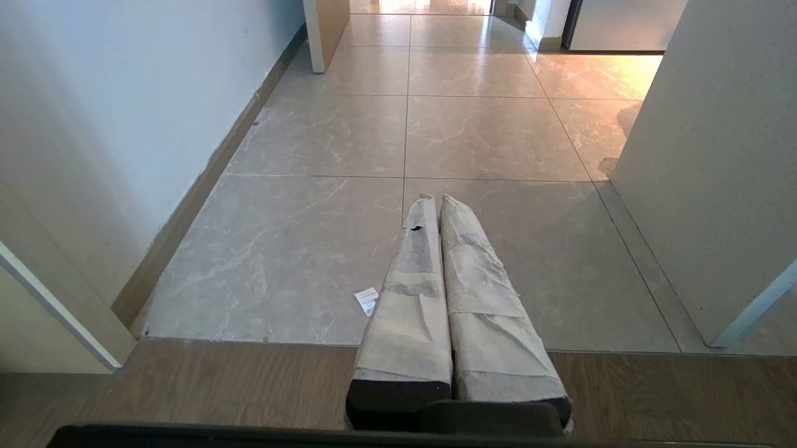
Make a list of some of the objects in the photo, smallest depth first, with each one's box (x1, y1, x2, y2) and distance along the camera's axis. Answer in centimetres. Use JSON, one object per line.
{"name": "wooden door", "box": [304, 0, 350, 73], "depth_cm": 193.2}
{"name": "silver refrigerator", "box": [563, 0, 687, 52], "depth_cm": 204.7}

